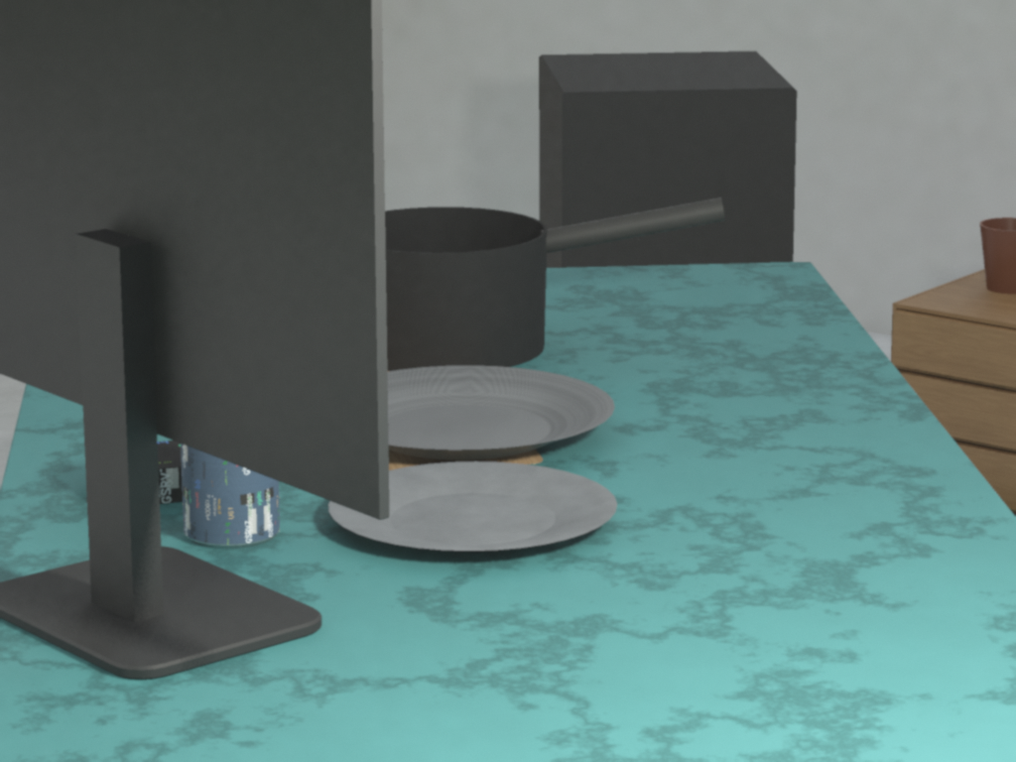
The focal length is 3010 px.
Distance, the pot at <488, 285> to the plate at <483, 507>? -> around 0.42 m
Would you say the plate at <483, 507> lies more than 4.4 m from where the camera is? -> no
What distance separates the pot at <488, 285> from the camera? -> around 2.76 m
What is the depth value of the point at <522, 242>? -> around 2.90 m
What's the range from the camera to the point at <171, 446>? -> around 2.46 m
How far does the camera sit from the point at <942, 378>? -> around 4.26 m
